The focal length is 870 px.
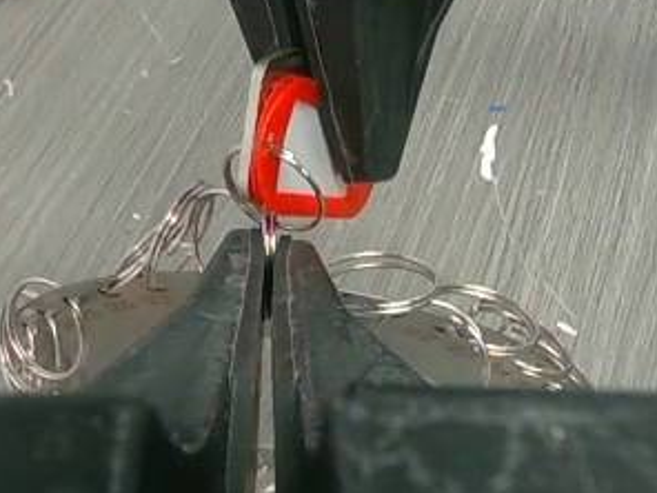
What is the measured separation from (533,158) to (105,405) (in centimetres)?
38.8

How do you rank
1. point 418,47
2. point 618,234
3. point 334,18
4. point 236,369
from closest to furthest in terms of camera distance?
point 236,369, point 334,18, point 418,47, point 618,234

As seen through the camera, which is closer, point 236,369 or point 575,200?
point 236,369

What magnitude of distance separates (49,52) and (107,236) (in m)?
0.125

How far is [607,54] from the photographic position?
436mm

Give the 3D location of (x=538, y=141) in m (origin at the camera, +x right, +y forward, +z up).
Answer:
(0.098, 0.412, 0.050)

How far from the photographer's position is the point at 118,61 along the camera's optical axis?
1.468 ft

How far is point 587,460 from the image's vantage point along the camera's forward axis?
35 millimetres

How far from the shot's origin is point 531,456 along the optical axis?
3.5 centimetres

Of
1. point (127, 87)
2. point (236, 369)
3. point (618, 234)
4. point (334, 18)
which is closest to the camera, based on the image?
point (236, 369)

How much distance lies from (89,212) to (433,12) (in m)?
0.287

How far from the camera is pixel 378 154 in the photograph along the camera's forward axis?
148 millimetres

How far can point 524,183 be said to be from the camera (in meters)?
0.401

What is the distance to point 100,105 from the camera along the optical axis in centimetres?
43.4

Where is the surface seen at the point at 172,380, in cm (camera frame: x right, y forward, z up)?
(-1.5, 8.5, -1.3)

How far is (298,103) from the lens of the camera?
132 mm

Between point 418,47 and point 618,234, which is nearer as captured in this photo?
point 418,47

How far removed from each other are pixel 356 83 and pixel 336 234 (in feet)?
0.849

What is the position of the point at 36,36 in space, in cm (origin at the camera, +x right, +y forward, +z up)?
(-16.0, 45.9, 11.5)

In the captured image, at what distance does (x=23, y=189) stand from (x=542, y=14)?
27.8 cm

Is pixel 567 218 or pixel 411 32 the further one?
pixel 567 218

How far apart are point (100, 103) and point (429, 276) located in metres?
0.189

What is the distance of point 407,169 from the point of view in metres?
0.407
